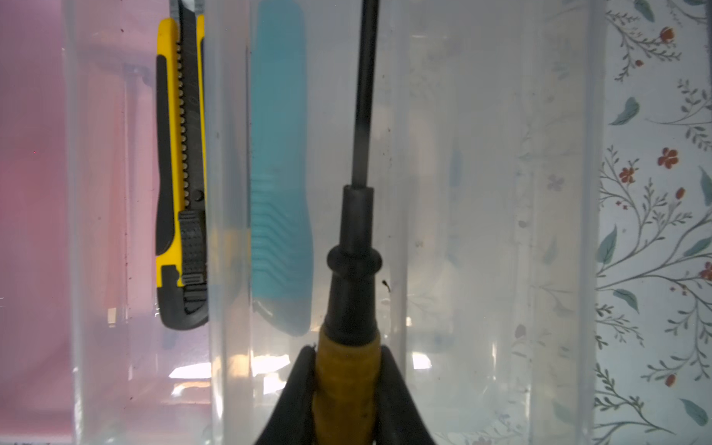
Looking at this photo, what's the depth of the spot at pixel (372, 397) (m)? 0.078 m
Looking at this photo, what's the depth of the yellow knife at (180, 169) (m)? 0.120 m
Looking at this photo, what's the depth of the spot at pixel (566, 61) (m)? 0.214 m
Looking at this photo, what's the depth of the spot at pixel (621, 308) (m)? 0.227 m
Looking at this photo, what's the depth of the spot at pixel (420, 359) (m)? 0.224 m
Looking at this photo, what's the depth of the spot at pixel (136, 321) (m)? 0.207 m
